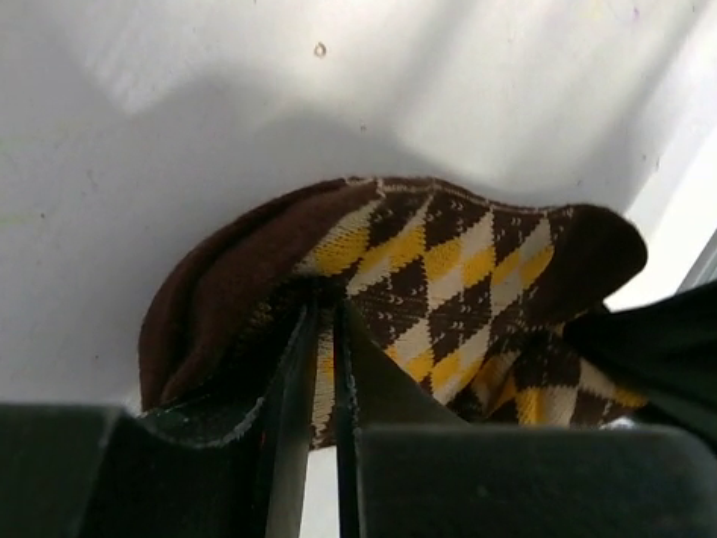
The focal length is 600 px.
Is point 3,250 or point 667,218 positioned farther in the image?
point 667,218

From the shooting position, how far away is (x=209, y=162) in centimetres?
11.7

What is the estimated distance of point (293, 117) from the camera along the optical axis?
0.124 m

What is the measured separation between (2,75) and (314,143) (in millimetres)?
62

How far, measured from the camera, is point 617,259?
21.6 centimetres

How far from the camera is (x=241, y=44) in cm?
10.9

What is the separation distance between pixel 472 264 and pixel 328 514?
10.1cm

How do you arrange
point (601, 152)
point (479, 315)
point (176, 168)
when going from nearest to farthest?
point (176, 168)
point (479, 315)
point (601, 152)

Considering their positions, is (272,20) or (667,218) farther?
(667,218)

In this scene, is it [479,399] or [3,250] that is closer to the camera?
[3,250]

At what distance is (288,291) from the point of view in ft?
0.438

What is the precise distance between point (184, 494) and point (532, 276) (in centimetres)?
16.6

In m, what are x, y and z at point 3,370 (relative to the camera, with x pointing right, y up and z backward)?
(-0.066, -0.019, -0.110)

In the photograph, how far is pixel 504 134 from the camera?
171mm

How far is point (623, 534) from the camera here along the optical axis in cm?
3.2

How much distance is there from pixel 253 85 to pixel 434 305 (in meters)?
0.086

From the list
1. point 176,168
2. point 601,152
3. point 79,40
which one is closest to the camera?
point 79,40

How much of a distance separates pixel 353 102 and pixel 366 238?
33 millimetres

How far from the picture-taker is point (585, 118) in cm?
19.5

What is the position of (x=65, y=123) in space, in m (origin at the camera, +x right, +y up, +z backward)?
(-0.049, 0.024, -0.097)

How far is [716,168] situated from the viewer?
0.938 feet

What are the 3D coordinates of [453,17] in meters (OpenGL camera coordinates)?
(0.023, 0.060, -0.139)

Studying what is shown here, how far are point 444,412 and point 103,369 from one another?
3.01 inches
